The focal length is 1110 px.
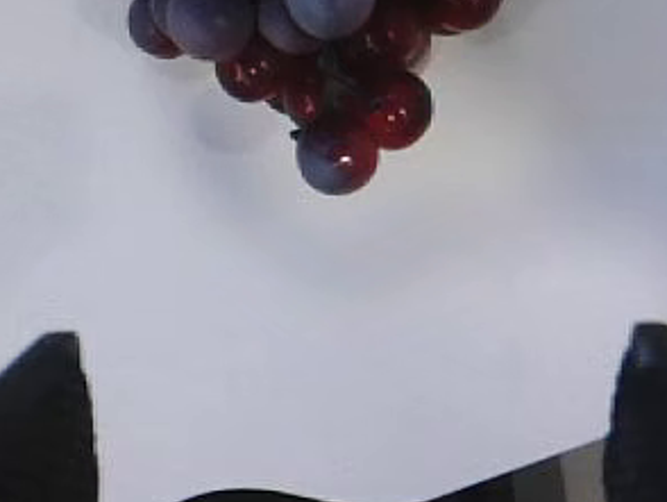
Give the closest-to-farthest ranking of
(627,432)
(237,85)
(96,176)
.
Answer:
(627,432) → (237,85) → (96,176)

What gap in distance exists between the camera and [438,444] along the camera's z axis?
0.313m

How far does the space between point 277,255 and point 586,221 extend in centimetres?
8.3

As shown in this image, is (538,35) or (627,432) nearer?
(627,432)

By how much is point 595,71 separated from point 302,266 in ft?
0.306

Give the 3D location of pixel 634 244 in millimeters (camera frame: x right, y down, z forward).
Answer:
(77, -2, 287)

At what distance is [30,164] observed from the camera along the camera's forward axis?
0.307 meters

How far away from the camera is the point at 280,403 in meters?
0.317

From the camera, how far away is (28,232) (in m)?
0.313

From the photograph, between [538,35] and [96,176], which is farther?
[96,176]

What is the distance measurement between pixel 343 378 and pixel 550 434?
0.189 ft

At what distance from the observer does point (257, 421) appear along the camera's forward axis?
0.320 metres

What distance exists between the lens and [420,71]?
11.10 inches

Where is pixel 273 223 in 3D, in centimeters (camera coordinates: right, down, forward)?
(-1.6, -0.7, 30.1)

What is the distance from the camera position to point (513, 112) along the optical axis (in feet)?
0.924

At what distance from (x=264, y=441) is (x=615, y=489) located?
210 mm

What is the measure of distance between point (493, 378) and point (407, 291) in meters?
0.033

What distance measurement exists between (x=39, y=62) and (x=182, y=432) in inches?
4.37

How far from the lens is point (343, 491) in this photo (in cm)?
32.3

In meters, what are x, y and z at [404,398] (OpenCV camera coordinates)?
(0.020, 0.040, 0.311)

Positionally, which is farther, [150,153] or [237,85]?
[150,153]

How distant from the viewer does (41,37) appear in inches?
11.66

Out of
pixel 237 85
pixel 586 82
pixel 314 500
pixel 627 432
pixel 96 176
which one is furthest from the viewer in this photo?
pixel 314 500
